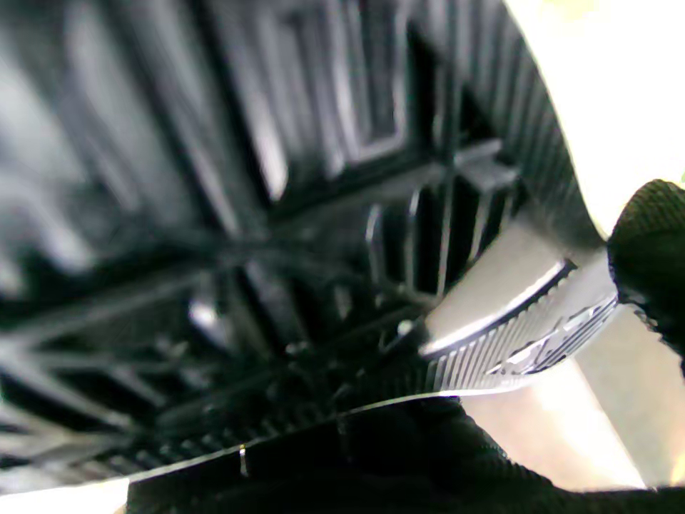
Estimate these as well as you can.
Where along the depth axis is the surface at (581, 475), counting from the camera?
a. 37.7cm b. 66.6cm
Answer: a
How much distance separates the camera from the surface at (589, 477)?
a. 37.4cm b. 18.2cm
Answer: a
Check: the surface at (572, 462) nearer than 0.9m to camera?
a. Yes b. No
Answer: a
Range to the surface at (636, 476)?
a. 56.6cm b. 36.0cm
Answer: b
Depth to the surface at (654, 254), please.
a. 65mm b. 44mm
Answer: a
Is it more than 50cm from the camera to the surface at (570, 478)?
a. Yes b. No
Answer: b
